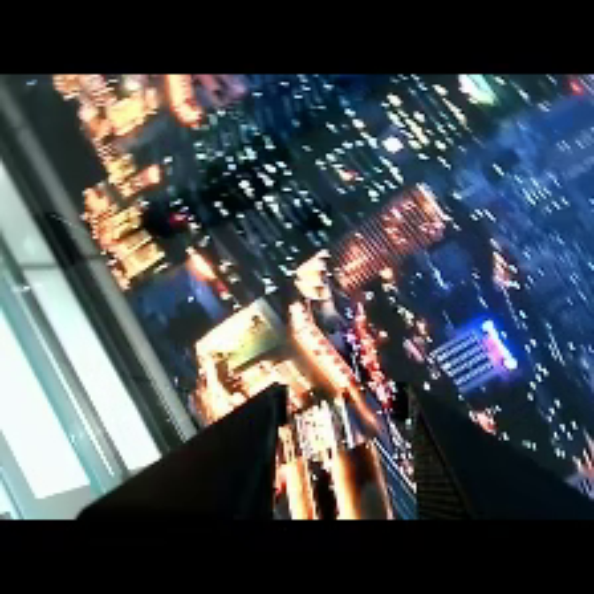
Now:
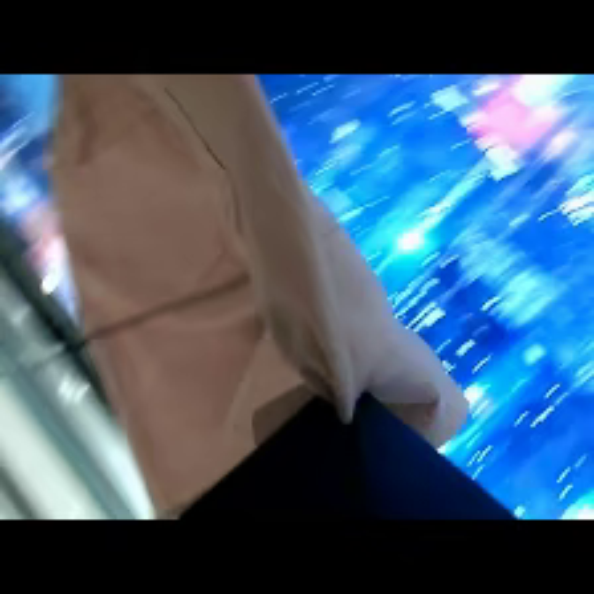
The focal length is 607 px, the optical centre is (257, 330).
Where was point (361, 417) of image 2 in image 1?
on the gripper
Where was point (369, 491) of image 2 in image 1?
on the gripper
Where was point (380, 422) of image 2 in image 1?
on the gripper
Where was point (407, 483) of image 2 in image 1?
on the gripper
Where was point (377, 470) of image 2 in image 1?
on the gripper
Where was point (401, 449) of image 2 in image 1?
on the gripper
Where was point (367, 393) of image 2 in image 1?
on the gripper
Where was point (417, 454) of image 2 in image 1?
on the gripper
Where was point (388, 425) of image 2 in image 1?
on the gripper
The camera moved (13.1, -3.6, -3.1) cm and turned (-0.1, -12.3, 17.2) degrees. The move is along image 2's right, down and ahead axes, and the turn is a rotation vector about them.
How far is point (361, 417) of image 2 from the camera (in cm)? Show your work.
In image 1: it moves with the camera, so can't triangulate
Depth by eye ≈ 13.9 cm
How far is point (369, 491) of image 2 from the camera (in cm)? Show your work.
In image 1: it moves with the camera, so can't triangulate
Depth by eye ≈ 10.8 cm
